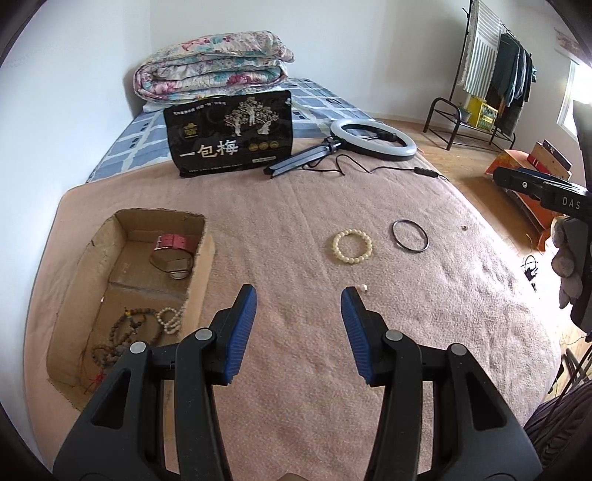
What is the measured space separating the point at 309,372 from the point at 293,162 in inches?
14.29

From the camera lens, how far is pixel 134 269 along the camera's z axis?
0.843 ft

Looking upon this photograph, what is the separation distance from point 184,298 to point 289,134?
334 mm

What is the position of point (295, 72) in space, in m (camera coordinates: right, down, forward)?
(-0.011, -1.100, 1.290)

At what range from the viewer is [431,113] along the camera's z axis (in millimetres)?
1506

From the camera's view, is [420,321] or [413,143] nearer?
[420,321]

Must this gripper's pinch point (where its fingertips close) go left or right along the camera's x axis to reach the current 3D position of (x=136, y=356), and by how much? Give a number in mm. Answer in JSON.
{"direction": "left", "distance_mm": 57}

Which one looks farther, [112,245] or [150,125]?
[150,125]

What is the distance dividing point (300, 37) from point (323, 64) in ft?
0.884

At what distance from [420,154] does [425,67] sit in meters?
1.659

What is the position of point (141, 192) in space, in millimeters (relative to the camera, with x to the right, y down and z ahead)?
(-311, -81, 376)

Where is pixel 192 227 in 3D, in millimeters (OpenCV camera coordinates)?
(-133, -7, 270)

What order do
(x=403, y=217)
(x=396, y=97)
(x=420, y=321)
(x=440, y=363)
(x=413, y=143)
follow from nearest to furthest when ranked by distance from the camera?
(x=440, y=363)
(x=420, y=321)
(x=403, y=217)
(x=413, y=143)
(x=396, y=97)

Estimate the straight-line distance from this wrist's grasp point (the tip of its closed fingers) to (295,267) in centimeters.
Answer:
16.3

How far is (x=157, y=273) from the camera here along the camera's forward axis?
0.259m

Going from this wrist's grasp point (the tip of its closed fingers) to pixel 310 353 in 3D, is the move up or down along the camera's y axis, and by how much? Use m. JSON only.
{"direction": "down", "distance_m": 0.093}

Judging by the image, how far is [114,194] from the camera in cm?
36.6

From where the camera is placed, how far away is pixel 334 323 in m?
0.242

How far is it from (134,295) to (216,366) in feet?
0.828

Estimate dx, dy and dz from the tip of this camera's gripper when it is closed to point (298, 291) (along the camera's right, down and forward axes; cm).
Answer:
(0.2, 3.6, 13.9)

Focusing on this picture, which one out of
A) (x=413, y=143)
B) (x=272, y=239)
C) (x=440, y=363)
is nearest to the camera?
(x=440, y=363)

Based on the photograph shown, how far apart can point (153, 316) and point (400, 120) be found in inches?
88.26

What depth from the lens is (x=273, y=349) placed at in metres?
0.218

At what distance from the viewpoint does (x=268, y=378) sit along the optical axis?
196 millimetres

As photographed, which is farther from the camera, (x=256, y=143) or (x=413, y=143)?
(x=413, y=143)

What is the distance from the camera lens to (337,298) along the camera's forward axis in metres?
0.266

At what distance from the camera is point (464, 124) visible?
137.2 centimetres
